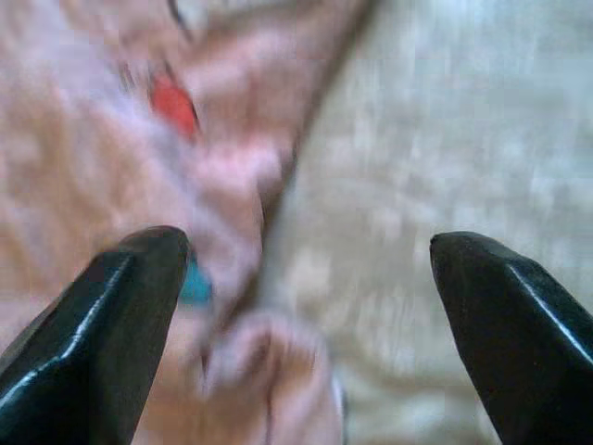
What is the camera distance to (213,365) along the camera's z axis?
9.37 inches

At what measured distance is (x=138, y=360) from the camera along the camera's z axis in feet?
0.235

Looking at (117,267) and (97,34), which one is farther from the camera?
(97,34)

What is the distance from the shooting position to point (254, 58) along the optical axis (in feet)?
1.180

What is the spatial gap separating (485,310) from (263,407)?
222mm

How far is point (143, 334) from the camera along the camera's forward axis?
73 millimetres

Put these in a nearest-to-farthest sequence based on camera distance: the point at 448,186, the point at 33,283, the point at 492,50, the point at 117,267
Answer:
the point at 117,267
the point at 33,283
the point at 448,186
the point at 492,50

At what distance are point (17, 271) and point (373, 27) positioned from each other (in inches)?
17.30

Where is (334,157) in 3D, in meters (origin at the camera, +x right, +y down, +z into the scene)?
(0.040, -0.062, 0.365)

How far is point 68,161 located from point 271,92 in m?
0.192

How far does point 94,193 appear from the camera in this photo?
267 millimetres

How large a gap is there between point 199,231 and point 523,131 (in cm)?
33.1

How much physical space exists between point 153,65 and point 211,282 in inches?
9.21

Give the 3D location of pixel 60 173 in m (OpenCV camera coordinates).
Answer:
(-0.179, -0.035, 0.281)

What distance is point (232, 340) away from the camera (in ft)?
0.791

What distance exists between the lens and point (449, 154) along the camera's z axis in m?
0.358

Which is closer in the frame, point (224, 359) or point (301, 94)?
point (224, 359)

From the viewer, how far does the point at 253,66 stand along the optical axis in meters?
0.359

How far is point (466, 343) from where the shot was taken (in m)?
0.084

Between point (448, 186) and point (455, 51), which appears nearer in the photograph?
point (448, 186)

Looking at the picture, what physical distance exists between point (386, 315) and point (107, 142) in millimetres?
253

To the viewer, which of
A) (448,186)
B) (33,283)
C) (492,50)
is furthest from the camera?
(492,50)

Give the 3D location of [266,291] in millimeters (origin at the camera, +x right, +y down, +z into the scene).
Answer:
(-21, 56, 288)
